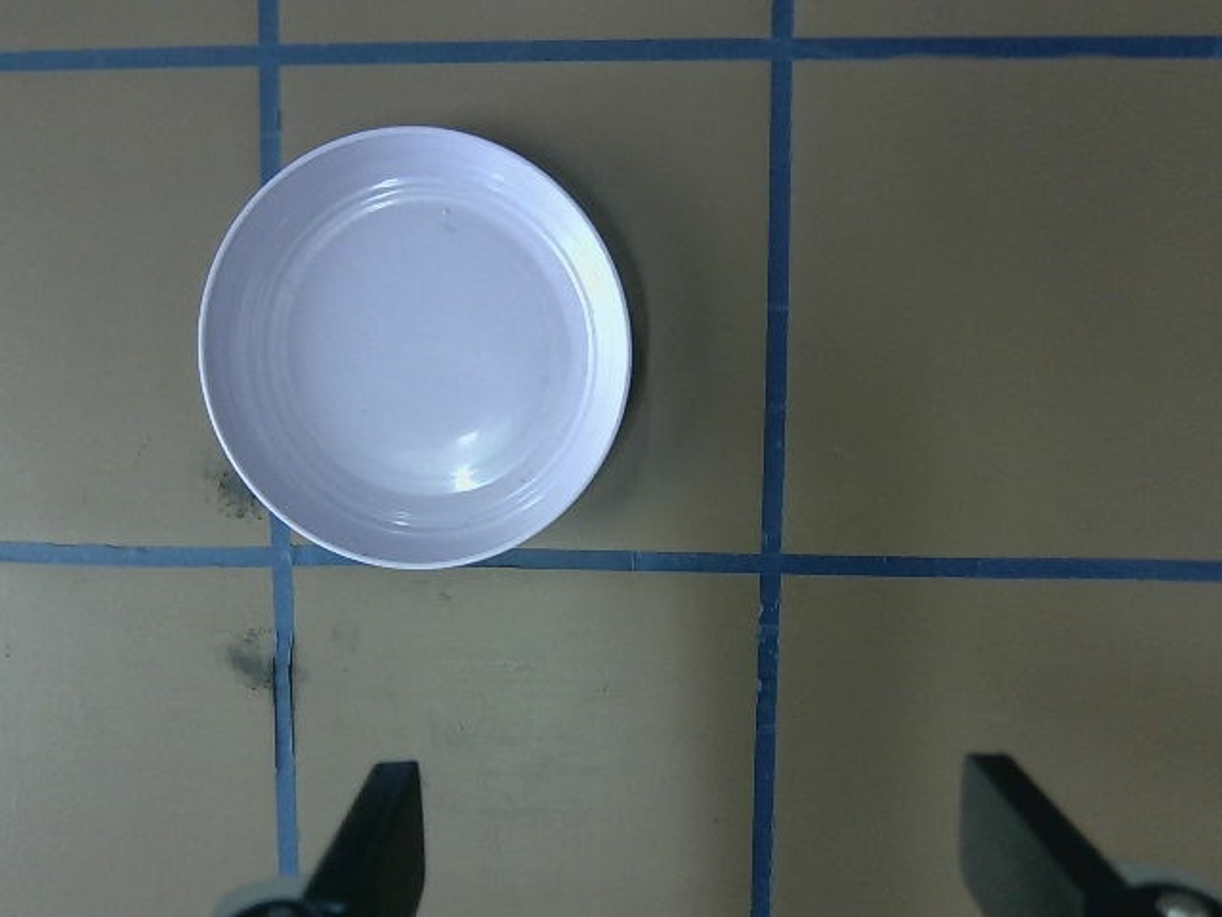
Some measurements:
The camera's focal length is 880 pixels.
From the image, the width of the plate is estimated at 19.7 centimetres.
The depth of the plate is 42.3 centimetres.
